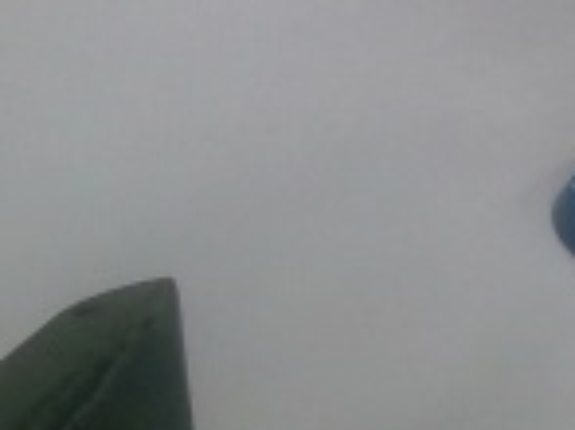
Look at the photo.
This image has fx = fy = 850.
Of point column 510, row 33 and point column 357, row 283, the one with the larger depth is point column 510, row 33.
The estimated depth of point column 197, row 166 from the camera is 21.9 centimetres.
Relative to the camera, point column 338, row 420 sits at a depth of 17.2 centimetres.
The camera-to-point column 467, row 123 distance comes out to 22.8 centimetres.
